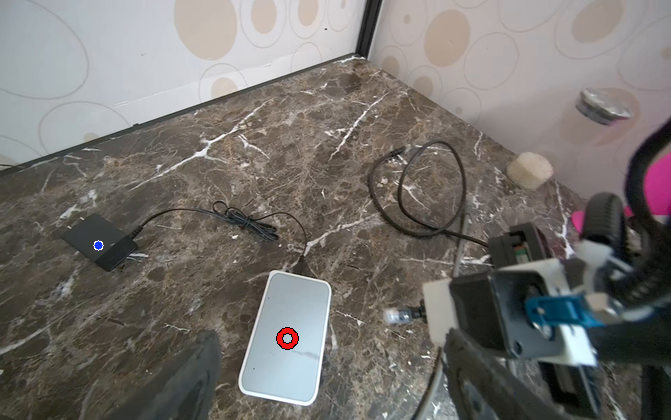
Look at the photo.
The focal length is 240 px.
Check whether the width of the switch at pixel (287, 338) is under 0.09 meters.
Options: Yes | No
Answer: Yes
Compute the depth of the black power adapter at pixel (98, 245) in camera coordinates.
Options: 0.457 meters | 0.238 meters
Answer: 0.238 meters
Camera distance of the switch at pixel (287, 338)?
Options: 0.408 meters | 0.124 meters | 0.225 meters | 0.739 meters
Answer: 0.225 meters
